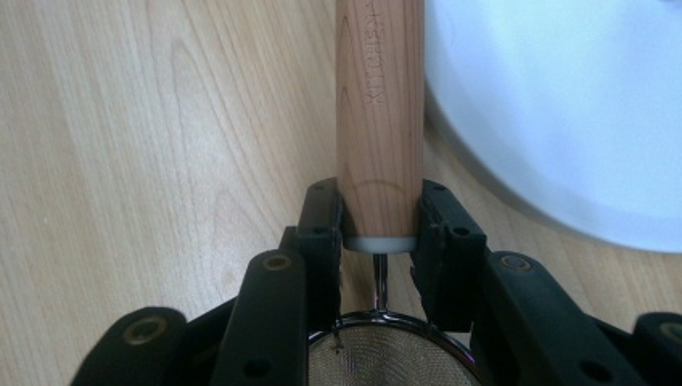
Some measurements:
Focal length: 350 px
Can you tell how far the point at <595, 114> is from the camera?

13.1 cm

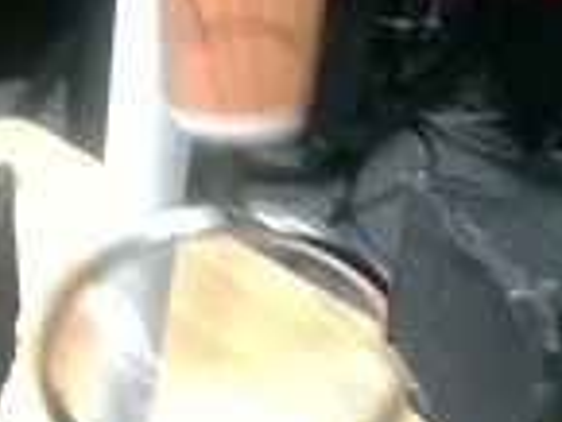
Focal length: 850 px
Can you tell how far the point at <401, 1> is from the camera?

178.8 cm

